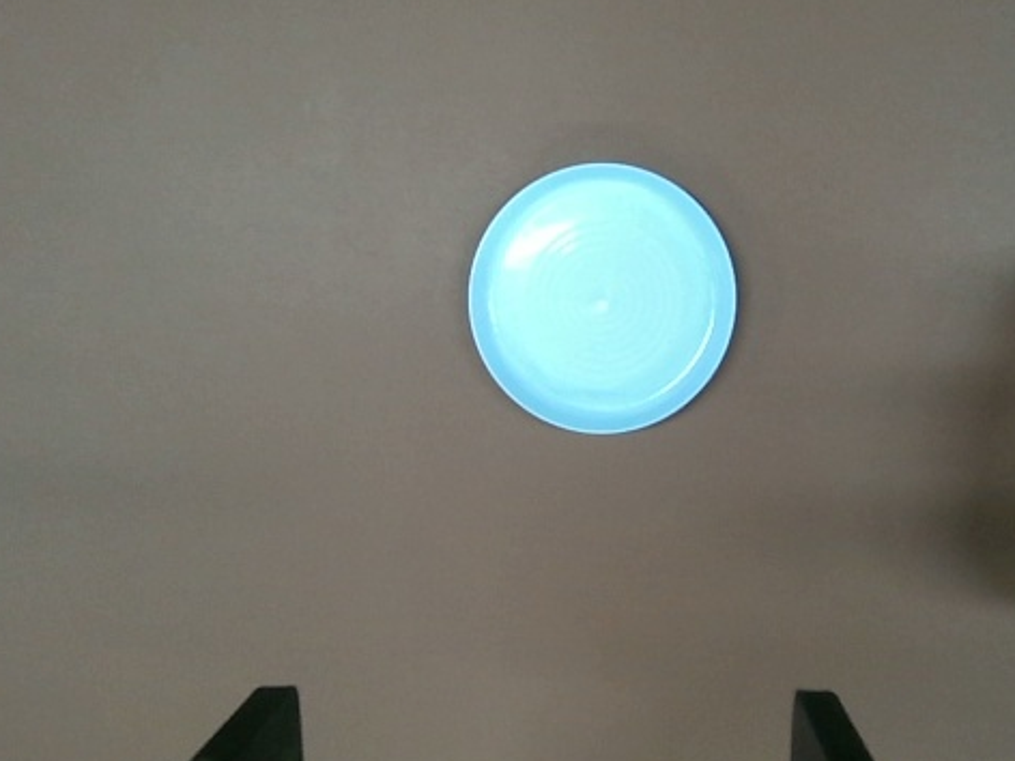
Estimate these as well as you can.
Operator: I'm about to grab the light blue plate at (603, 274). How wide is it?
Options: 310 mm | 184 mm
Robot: 184 mm
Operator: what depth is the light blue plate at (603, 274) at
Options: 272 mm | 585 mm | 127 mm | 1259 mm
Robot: 585 mm
